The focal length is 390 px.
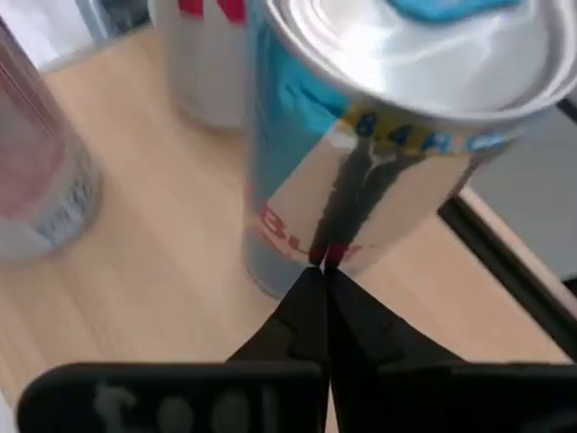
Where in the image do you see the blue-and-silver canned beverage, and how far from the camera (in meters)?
(402, 132), 0.062 meters

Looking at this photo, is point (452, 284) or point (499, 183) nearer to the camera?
point (452, 284)

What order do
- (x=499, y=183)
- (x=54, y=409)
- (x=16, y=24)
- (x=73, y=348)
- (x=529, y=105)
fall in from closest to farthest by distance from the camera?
(x=54, y=409)
(x=529, y=105)
(x=73, y=348)
(x=16, y=24)
(x=499, y=183)

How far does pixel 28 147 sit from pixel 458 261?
0.179 metres

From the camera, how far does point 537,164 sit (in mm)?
1164

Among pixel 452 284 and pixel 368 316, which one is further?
pixel 452 284

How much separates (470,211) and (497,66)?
0.181m

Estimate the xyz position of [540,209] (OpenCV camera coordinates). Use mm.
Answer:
(707, -19, 1089)

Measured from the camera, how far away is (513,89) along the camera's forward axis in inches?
2.47

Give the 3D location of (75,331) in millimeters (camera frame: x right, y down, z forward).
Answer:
(-88, 47, 158)

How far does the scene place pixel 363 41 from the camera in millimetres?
61

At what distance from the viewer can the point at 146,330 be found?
160 mm

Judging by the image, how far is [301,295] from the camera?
0.085 meters

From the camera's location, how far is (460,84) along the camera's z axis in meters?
0.062

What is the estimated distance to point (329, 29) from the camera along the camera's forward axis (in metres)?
0.061

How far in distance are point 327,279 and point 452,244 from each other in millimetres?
116

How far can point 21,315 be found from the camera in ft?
0.518
